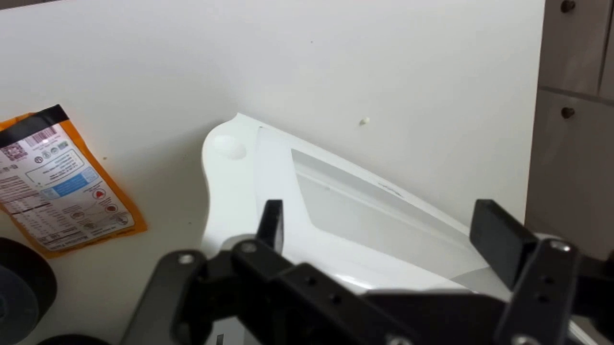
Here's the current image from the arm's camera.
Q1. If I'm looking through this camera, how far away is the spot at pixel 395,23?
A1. Estimated at 17.2 inches.

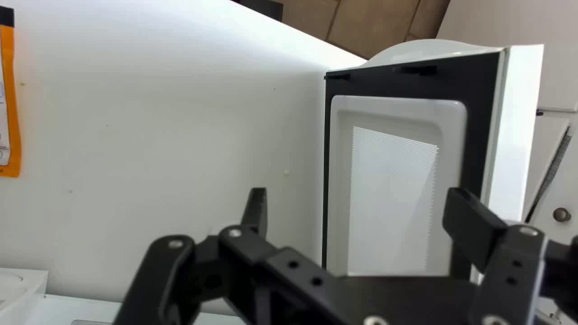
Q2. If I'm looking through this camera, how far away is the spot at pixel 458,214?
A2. Estimated at 5.8 inches.

